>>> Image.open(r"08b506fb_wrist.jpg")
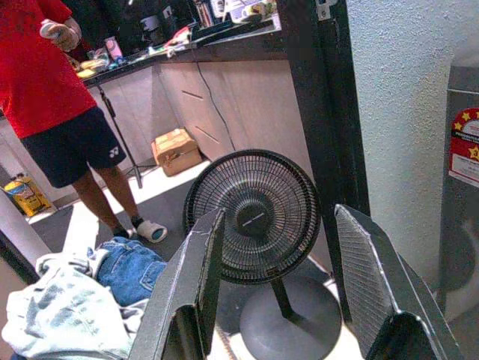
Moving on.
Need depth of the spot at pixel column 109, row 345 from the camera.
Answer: 40.8 cm.
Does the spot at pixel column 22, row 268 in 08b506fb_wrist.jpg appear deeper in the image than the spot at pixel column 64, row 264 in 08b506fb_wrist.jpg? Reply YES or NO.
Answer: YES.
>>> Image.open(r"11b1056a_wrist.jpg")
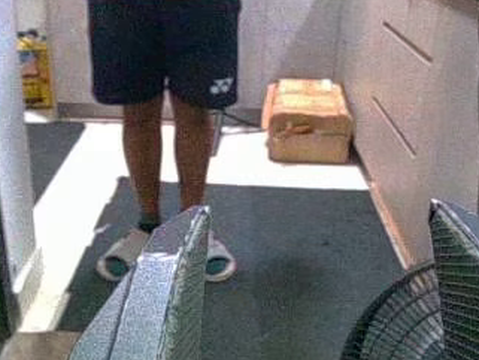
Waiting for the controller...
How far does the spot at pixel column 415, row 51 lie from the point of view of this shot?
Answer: 151.7 cm.
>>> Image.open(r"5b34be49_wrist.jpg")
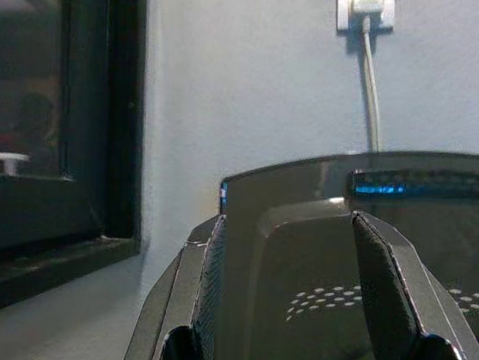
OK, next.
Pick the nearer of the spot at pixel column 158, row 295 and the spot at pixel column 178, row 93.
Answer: The spot at pixel column 158, row 295.
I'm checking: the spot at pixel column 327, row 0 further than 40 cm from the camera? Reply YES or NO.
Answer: YES.
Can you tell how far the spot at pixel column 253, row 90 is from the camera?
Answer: 55.5 cm.
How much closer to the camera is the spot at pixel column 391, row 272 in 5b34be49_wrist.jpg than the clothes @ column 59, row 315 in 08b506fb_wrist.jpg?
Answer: 36.0 cm.
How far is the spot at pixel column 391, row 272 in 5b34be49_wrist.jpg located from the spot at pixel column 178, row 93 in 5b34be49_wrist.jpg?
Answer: 53.4 cm.
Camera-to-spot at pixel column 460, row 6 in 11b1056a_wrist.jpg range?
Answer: 124.7 cm.
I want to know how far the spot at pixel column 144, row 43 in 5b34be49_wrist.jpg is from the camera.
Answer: 53.7 cm.
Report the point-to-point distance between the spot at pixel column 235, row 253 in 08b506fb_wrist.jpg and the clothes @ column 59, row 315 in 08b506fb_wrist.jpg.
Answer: 40.6 cm.
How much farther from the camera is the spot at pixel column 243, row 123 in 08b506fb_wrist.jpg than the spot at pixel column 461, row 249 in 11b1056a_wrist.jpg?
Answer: 104.8 cm.
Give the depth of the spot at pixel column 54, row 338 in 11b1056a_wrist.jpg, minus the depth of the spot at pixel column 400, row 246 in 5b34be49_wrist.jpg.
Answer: 125.8 cm.
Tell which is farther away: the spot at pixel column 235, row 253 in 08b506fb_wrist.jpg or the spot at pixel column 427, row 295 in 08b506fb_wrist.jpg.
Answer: The spot at pixel column 235, row 253 in 08b506fb_wrist.jpg.
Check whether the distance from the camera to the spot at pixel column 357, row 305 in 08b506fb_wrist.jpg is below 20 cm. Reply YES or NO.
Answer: YES.
